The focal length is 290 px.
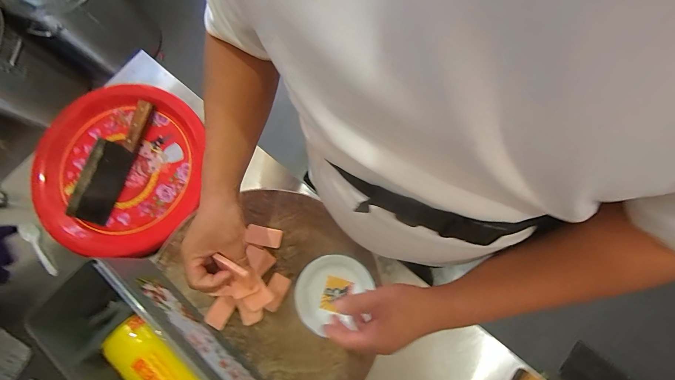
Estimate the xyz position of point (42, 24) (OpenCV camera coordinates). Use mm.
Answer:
(-1204, -676, 1197)

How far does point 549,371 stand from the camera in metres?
1.289

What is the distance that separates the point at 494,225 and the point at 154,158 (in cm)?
67.7

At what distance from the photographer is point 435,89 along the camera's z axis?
187mm

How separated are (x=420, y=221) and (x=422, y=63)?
17.3 cm

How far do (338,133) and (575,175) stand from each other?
17.6cm

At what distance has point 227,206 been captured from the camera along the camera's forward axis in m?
0.398

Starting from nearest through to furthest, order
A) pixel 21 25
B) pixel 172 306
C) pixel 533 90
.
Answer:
1. pixel 533 90
2. pixel 172 306
3. pixel 21 25

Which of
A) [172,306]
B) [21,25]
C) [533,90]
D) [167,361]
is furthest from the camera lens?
[21,25]

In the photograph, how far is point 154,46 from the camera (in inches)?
77.89

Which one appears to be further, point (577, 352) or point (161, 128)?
point (577, 352)

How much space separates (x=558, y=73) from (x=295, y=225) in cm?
44.8

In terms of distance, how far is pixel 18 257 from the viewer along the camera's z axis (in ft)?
2.040

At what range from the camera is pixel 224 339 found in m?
0.504

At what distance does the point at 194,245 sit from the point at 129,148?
1.341ft

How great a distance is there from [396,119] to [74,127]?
0.761 meters

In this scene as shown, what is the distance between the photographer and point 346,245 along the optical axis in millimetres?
534

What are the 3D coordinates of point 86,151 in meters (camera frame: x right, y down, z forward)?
(-0.556, -0.085, 0.650)

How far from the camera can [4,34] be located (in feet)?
3.793

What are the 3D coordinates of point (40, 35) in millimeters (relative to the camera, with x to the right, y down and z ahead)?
(-1213, -630, 1199)

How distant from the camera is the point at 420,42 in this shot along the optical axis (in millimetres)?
172

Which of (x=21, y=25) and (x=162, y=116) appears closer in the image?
(x=162, y=116)

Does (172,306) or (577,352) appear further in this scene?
(577,352)
